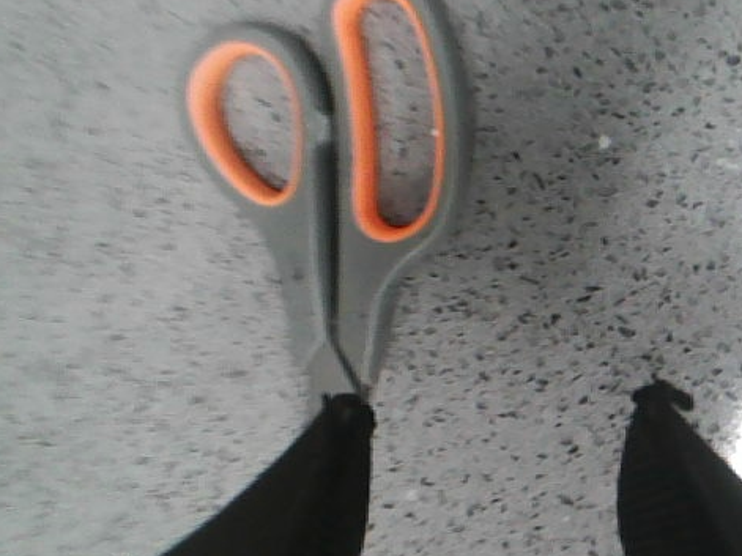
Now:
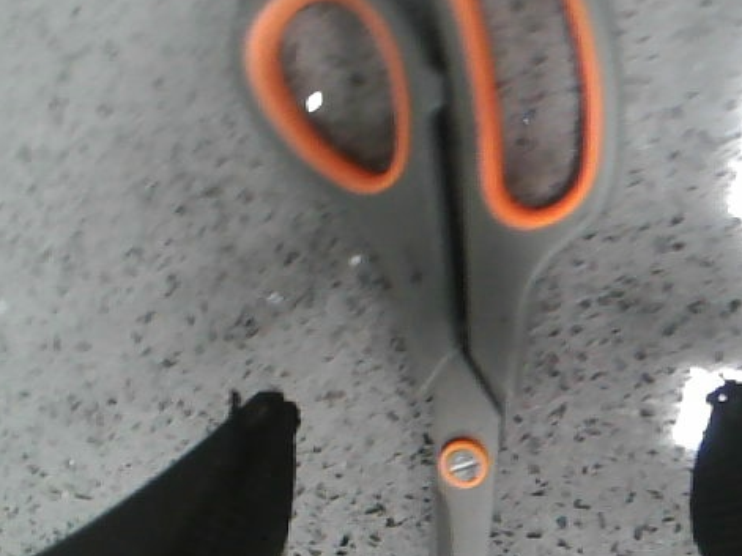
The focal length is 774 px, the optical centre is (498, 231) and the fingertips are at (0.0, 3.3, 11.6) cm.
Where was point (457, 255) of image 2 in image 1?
[333, 261]
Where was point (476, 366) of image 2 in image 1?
[342, 354]
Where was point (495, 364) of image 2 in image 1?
[356, 353]
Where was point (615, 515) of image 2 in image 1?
[453, 493]
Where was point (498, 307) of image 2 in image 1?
[360, 305]
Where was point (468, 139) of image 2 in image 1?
[345, 167]
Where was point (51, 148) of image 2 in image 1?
[49, 160]
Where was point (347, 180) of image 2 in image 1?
[255, 196]
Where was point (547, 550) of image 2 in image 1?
[396, 520]
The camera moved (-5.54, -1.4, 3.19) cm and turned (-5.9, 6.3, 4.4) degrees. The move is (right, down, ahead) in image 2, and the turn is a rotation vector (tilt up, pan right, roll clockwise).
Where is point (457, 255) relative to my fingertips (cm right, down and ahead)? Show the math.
Same point in image 1: (333, 261)
Lens distortion: small
Without the rotation = (333, 261) rotated by (5.9, -6.3, -4.4) degrees = (241, 197)
Parallax in x = 241 − 457 = -216 px
Pixels from centre = 241 − 498 = -257 px
Depth = (focal length × move right − pixels from centre × move ahead) / parallax = (774 × (-5.54) − (-257) × 3.19) / (-216) = (-4287.96 − (-819.83)) / (-216) = -3468.13 / (-216) = 16.1 cm
Right of the camera = (x − centre x) × depth / focal length = (457 − 498) × 16.1 / 774 = -0.9 cm
Down from the camera = (y − centre y) × depth / focal length = (255 − 231) × 16.1 / 774 = 0.5 cm
Offset = (right, down, depth) − fingertips = (-0.9, 0.5, 16.1) − (0.0, 3.3, 11.6) = (-0.9, -2.8, 4.5) cm
Would closing now pinch that exact spot? no
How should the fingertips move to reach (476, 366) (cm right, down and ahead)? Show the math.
Same point in image 1: (342, 354)
Lens distortion: small
Without the rotation = (342, 354) rotated by (5.9, -6.3, -4.4) degrees = (261, 291)
Parallax in x = 261 − 476 = -215 px
Pixels from centre = 261 − 498 = -237 px
Depth = (focal length × move right − pixels from centre × move ahead) / parallax = (774 × (-5.54) − (-237) × 3.19) / (-215) = (-4287.96 − (-756.03)) / (-215) = -3531.93 / (-215) = 16.4 cm
Right of the camera = (x − centre x) × depth / focal length = (476 − 498) × 16.4 / 774 = -0.5 cm
Down from the camera = (y − centre y) × depth / focal length = (366 − 231) × 16.4 / 774 = 2.9 cm
Offset = (right, down, depth) − fingertips = (-0.5, 2.9, 16.4) − (0.0, 3.3, 11.6) = (-0.5, -0.4, 4.8) cm
Would closing now pinch that exact spot? no
